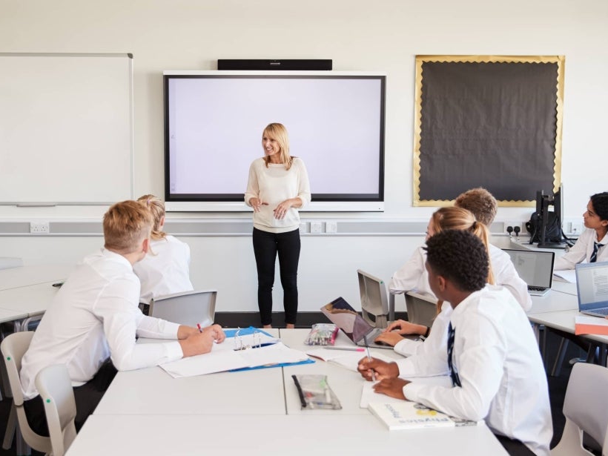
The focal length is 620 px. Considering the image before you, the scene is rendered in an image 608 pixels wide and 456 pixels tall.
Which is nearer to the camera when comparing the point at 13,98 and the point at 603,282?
the point at 603,282

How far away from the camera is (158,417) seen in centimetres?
166

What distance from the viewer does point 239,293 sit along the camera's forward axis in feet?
17.9

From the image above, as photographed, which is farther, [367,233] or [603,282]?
[367,233]

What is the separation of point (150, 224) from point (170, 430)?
0.94 m

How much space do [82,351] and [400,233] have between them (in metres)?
3.74

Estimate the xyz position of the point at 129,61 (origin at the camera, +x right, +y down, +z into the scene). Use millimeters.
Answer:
(-1479, -1406, 5176)

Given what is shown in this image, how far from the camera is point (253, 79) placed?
17.3 feet

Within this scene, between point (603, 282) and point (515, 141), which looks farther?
point (515, 141)

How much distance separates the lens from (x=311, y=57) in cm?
533

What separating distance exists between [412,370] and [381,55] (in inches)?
153

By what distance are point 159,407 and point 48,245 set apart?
4.02 m

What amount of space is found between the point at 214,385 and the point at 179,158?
365cm

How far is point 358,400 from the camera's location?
1.80m

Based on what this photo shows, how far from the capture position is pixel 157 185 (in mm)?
5324

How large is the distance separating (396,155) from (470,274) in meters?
3.76

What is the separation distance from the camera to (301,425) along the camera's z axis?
1628 millimetres

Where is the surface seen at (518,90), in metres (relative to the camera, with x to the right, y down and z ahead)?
(1.85, -1.19, 5.47)

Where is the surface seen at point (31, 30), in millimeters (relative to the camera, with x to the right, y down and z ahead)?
(-2298, -1664, 5114)

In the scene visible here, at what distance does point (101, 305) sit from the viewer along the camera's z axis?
6.96 feet

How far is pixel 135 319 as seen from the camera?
6.93 feet
